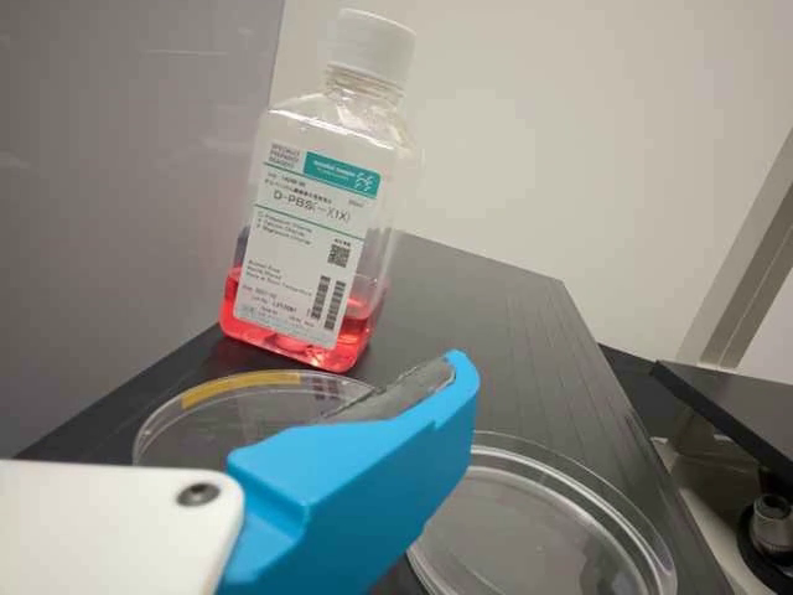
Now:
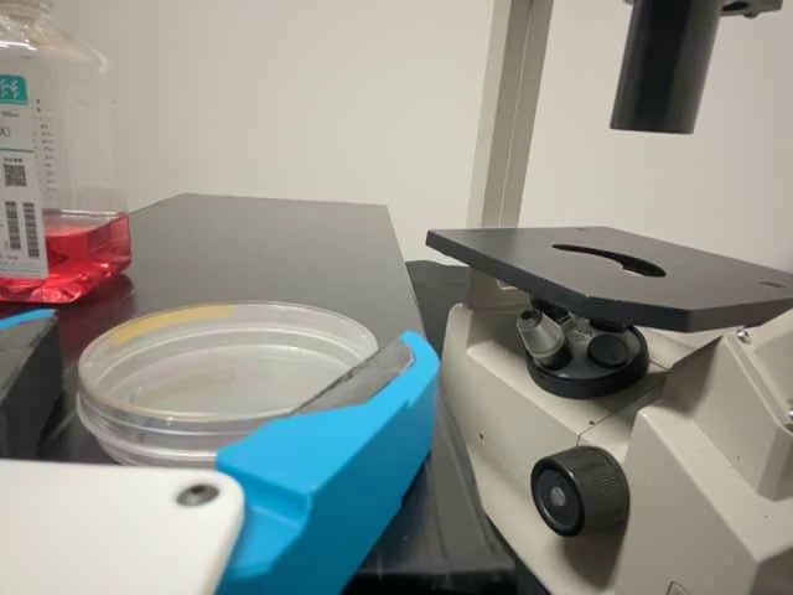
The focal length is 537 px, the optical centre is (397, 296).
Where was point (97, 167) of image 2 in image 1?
[390, 253]
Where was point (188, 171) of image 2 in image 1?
hidden
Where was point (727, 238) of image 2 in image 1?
out of view
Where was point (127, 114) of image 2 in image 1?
hidden
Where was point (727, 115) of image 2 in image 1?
out of view
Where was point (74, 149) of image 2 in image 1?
[386, 238]
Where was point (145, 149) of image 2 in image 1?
hidden
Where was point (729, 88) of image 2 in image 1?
out of view
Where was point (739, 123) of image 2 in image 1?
out of view
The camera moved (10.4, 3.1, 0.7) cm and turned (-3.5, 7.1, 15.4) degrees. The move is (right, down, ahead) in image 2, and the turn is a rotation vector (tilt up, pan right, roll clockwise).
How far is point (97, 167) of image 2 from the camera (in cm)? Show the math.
In image 1: (390, 253)
Lens distortion: small
With the camera's turn undone = (390, 253) rotated by (3.5, -7.1, -15.4) degrees = (308, 232)
Shift in x = 308 - 97 = 211 px
Pixels from centre = 308 - 397 = -89 px
Depth = (focal length * move right - pixels from centre * move ahead) / shift = (537 * 10.4 - (-89) * 0.7) / 211 = (5584.8 - (-62.3)) / 211 = 5647.1 / 211 = 26.8 cm
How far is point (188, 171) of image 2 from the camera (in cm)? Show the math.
In image 1: hidden, so can't triangulate
Estimated depth ≈ 101.0 cm
